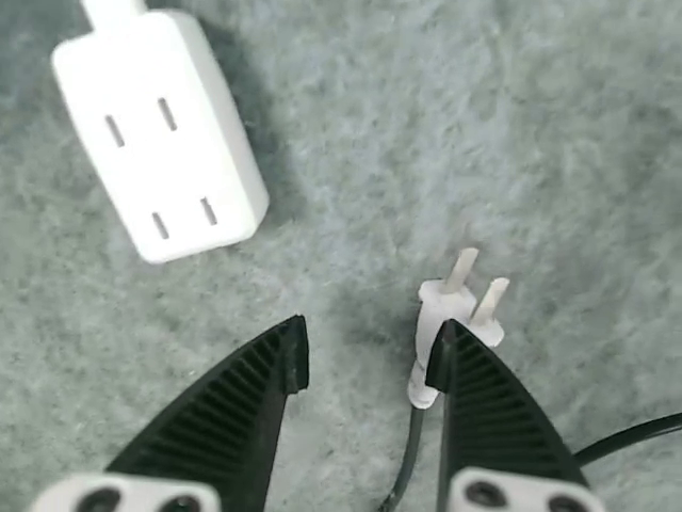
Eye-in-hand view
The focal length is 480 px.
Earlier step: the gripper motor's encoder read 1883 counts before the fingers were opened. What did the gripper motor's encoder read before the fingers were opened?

The encoder read 1883 counts.

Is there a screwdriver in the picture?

No, there isn't.

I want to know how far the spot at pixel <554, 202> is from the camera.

around 12.7cm

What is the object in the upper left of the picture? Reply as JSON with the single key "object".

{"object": "white power outlet with two pairs of slots"}

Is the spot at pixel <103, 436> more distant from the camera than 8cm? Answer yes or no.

yes

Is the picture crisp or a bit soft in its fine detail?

A bit soft.

